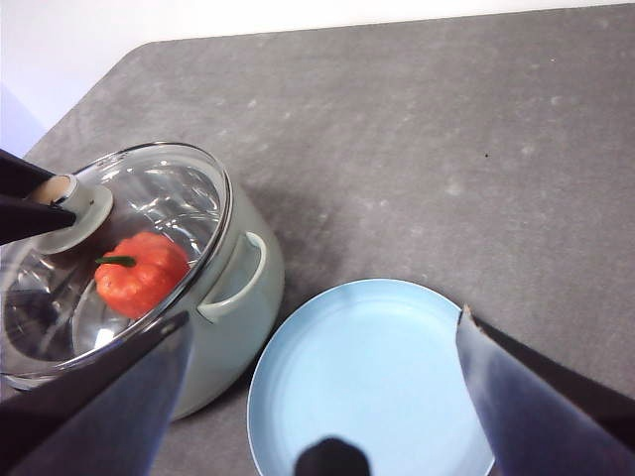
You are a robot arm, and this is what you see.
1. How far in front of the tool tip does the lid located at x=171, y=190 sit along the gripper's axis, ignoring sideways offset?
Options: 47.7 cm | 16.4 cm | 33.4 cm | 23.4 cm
33.4 cm
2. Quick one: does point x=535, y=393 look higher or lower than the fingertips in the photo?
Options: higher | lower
lower
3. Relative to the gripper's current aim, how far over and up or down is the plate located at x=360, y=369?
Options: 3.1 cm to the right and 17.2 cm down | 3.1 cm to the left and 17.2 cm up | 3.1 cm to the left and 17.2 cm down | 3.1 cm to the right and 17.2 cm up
3.1 cm to the right and 17.2 cm down
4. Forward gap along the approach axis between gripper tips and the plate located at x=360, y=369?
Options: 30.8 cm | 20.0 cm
20.0 cm
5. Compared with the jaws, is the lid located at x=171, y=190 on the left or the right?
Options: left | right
left
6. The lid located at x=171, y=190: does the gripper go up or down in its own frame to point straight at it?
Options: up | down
down
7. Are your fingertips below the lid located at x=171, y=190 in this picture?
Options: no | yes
yes
